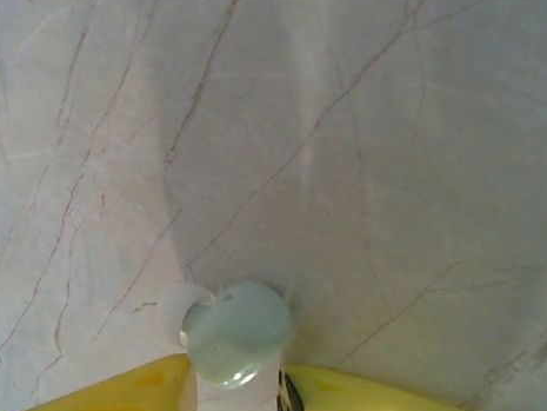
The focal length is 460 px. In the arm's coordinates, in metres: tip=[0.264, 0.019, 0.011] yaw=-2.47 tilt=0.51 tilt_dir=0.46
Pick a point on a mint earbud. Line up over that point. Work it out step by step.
Mint earbud: pixel (237, 332)
Where the gripper would land: (240, 378)
Offset right in the image ≈ 0.002 m
Offset up in the image ≈ 0.014 m
Image right, in the arm's axes = (cos(yaw), sin(yaw)) = (cos(-2.47), sin(-2.47)) = (-0.783, -0.622)
Image up, in the arm's axes = (-sin(yaw), cos(yaw)) = (0.622, -0.783)
Move = offset right · image right + offset up · image up = 0.002 · (-0.783, -0.622) + 0.014 · (0.622, -0.783) = (0.007, -0.012) m
Target = tip + move = (0.264, 0.019) + (0.007, -0.012) = (0.271, 0.007) m
Length of the move = √(0.007² + (-0.012)²) = 0.014 m
Lined up to begin with (within 0.02 m)? 0.014 < 0.02, so yes
